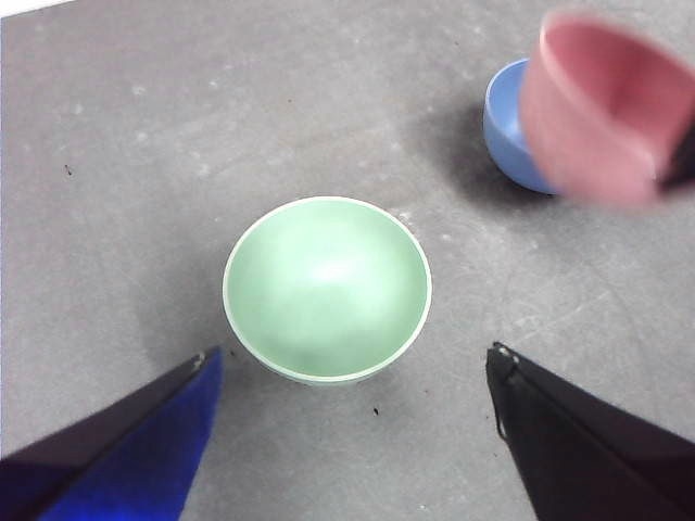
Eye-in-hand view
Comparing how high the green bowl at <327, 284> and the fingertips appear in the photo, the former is higher.
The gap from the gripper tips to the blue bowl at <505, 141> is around 36.6 cm.
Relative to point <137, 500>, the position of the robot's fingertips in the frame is higher.
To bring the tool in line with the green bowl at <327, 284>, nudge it left.
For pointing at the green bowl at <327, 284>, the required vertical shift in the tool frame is down.
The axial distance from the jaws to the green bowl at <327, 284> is 28.2 cm.
